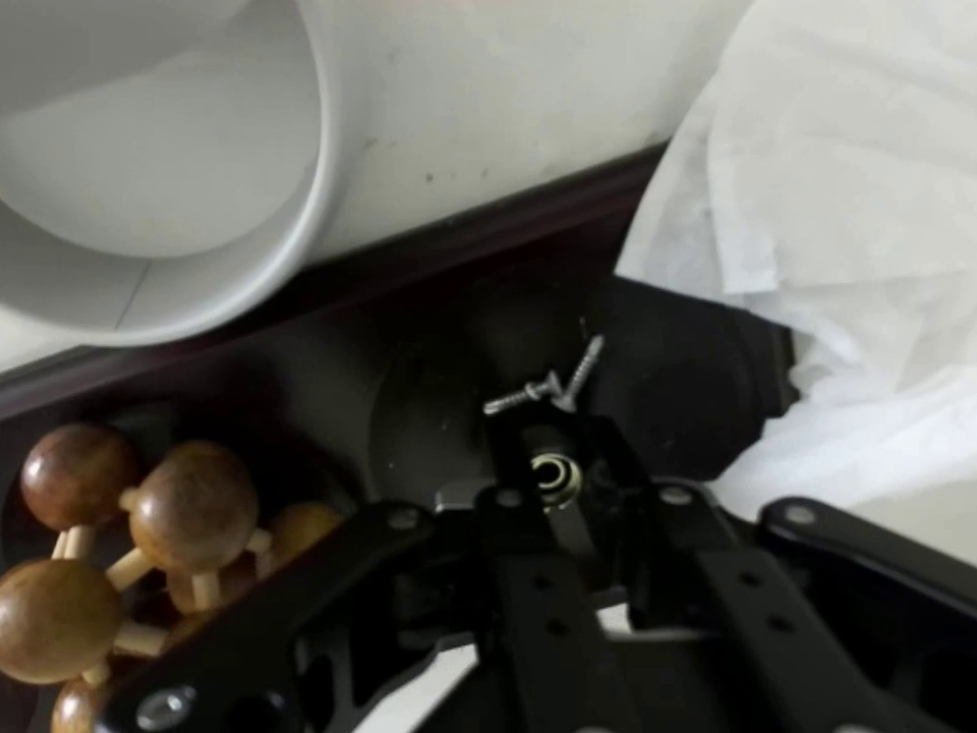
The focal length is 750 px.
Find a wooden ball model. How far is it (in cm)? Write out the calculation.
Location: (195, 507)
Edges: (150, 557), (243, 464)
Size in the image = √((243 − 150)² + (557 − 464)²) = 132 px
Actual size ≈ 2.4 cm
Distance from the camera = focal length × actual size ÷ size in the image = 750 × 2.4 ÷ 132 = 13.6 cm
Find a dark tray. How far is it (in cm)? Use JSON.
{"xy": [319, 397], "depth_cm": 16.9}
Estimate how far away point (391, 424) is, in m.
0.172
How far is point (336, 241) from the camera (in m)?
0.161
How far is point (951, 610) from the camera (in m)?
0.098
